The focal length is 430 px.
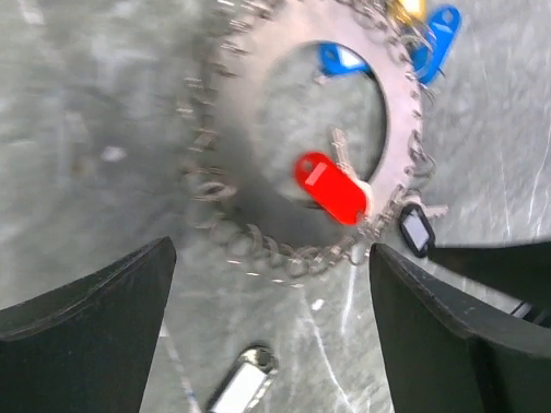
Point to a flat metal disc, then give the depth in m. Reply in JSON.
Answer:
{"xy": [233, 141], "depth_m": 0.202}

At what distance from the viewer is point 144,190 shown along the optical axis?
18.3cm

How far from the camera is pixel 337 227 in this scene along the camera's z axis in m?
0.25

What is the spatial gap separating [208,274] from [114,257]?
4.5 cm

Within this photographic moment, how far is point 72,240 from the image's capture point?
0.17 metres

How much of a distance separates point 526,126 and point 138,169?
0.32 m

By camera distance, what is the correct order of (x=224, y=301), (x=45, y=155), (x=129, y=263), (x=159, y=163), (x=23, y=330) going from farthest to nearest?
(x=224, y=301), (x=159, y=163), (x=45, y=155), (x=129, y=263), (x=23, y=330)

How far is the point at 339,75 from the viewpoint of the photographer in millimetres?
229

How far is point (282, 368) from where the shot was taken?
0.807 ft

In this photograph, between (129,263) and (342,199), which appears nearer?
(129,263)

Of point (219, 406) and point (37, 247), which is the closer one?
point (37, 247)

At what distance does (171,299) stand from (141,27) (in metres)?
0.12

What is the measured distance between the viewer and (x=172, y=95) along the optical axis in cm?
18.2

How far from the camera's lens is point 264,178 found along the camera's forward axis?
21.5 cm

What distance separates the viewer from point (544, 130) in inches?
14.38

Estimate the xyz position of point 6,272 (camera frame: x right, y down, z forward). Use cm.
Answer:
(-10.0, 2.5, 16.0)

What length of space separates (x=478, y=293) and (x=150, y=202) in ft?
0.93

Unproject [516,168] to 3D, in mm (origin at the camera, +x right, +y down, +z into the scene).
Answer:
(201, -31, 349)
